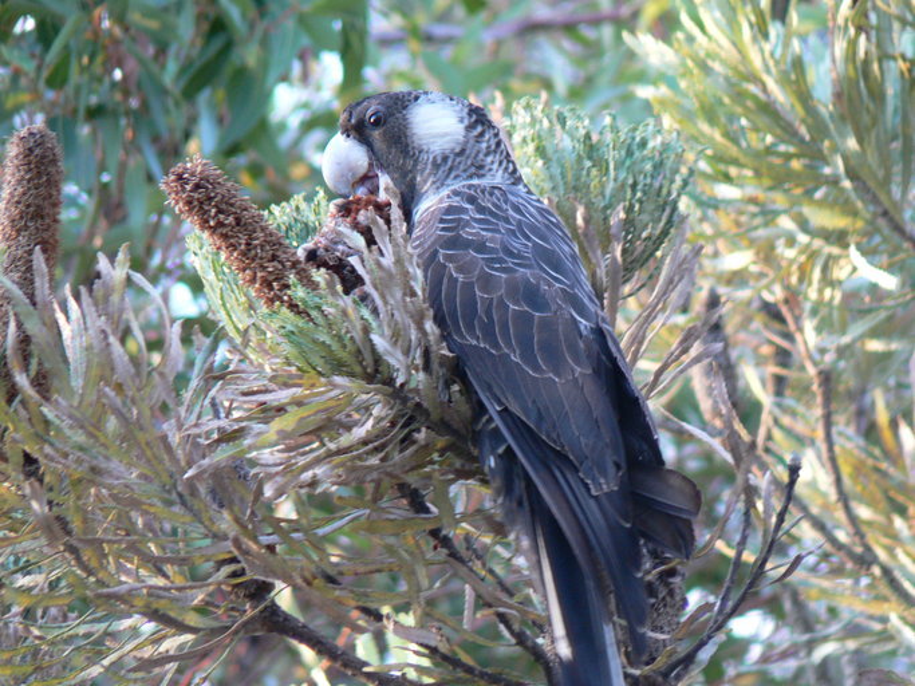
Does point (24, 429) lie beyond 2000 millimeters of the camera?
=> No
Length of the straight line joining the brown seed cone at (237, 231) and point (98, 346)?
=> Around 117 millimeters
From where the camera stands, is point (899, 110) or point (98, 346) closer?
=> Point (98, 346)
Give the 3D distance separating point (899, 110) and point (24, 429).
=> Around 812 millimeters
What's the camera depth reading for the brown seed cone at (237, 231)?
=> Around 1090 millimeters
Guess how far point (30, 189) is from the lens.
=> Around 1105 millimeters
